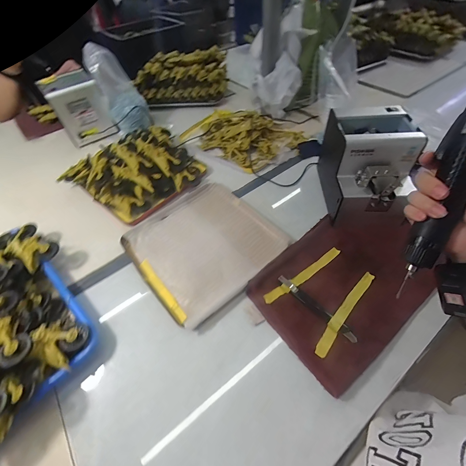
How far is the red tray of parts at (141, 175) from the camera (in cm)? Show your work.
Opposite edges: (57, 180), (206, 167)
Actual size ≈ 34.2 cm
Apparent size = sqrt((206 - 57)^2 + (180 - 167)^2) = 150 px
Focal length ≈ 250 px
Distance from the camera = focal length * actual size / apparent size = 250 * 34.2 / 150 = 57.0 cm
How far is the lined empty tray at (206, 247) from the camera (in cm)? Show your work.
Opposite edges: (150, 289), (253, 208)
Actual size ≈ 25.1 cm
Apparent size = sqrt((253 - 150)^2 + (289 - 208)^2) = 131 px
Distance from the camera = focal length * actual size / apparent size = 250 * 25.1 / 131 = 47.9 cm
